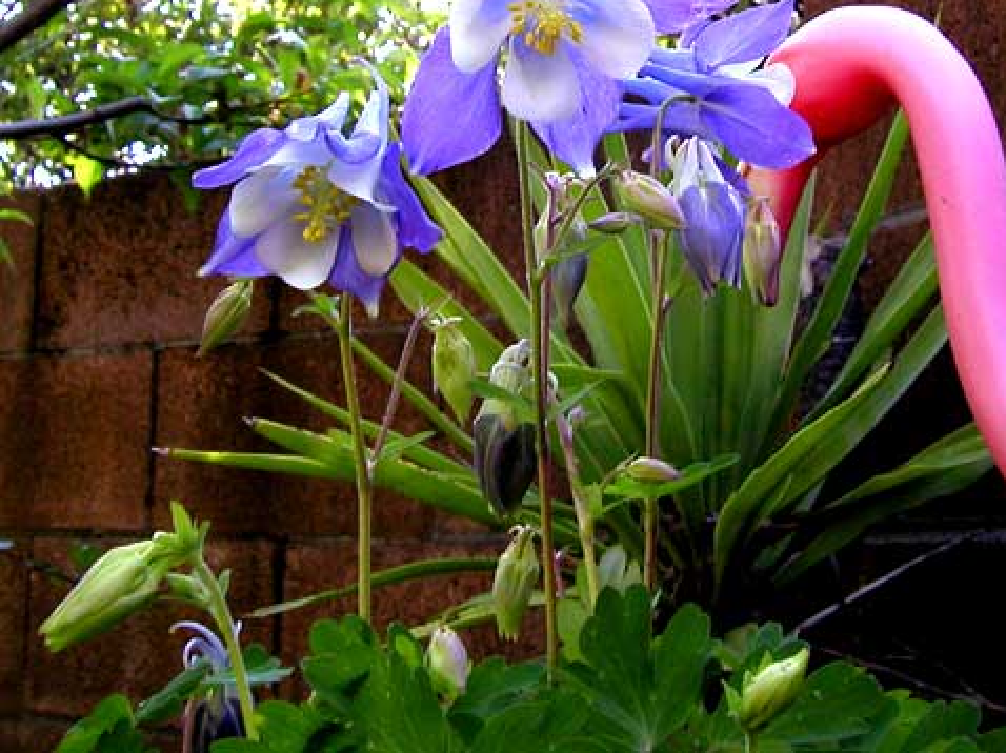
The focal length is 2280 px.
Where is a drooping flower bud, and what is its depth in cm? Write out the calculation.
Location: (506, 434)
Edge pixels: (499, 514), (512, 346)
Size in the image = sqrt((512 - 499)^2 + (514 - 346)^2) = 169 px
Real size: about 3.8 cm
Distance from the camera = focal length * real size / size in the image = 2280 * 3.8 / 169 = 51.3 cm
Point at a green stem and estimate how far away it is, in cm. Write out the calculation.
Location: (539, 398)
Edge pixels: (518, 120), (552, 680)
Size in the image = sqrt((552 - 518)^2 + (680 - 120)^2) = 561 px
Real size: about 12.3 cm
Distance from the camera = focal length * real size / size in the image = 2280 * 12.3 / 561 = 50.0 cm
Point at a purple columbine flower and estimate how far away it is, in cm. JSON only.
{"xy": [541, 7], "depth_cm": 50.7}
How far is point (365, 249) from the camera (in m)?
0.526
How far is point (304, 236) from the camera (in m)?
0.530
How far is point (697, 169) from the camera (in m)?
0.539
